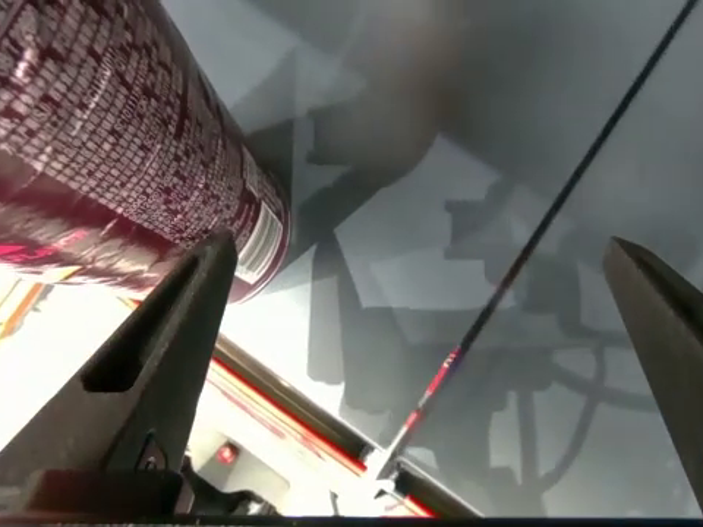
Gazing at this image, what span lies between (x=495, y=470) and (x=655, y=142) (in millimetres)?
163

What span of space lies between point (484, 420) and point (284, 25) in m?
0.20

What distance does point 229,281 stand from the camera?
121 millimetres

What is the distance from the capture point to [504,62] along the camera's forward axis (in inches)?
8.66

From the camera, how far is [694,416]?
81 millimetres

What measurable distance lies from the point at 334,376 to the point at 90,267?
0.11 m

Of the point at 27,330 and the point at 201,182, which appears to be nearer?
the point at 201,182

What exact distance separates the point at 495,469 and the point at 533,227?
0.331 ft

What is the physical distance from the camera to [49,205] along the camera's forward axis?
86 mm

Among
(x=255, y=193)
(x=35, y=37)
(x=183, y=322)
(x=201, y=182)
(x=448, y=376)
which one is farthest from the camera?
(x=448, y=376)

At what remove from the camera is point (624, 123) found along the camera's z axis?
0.697 ft

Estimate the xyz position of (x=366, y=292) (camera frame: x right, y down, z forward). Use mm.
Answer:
(7, 12, 200)

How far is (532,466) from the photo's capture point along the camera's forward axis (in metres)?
0.18

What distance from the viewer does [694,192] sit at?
20.5cm

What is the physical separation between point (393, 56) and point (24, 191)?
18.0 cm

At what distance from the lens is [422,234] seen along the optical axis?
20.4 cm

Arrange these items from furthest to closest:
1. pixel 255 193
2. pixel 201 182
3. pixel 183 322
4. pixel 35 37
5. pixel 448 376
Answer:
1. pixel 448 376
2. pixel 255 193
3. pixel 201 182
4. pixel 183 322
5. pixel 35 37

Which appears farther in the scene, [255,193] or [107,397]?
[255,193]

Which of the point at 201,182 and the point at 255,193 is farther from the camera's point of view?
the point at 255,193

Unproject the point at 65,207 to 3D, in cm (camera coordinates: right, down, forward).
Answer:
(-5.0, -1.0, 8.8)

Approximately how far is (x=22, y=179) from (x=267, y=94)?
0.16 m

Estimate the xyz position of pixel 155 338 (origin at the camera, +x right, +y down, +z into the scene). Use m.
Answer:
(-0.036, 0.014, 0.091)

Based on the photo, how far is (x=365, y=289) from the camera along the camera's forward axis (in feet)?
0.66
